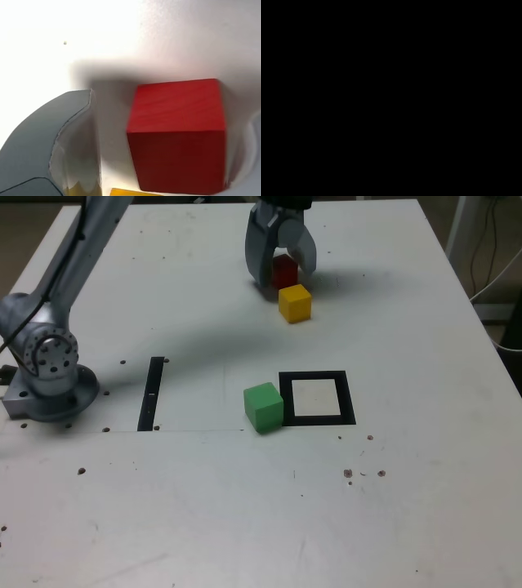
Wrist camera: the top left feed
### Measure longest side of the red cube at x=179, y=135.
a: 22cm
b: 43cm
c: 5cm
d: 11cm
c: 5cm

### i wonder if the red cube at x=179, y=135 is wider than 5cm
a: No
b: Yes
a: No

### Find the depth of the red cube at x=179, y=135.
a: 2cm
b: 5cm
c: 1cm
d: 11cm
d: 11cm

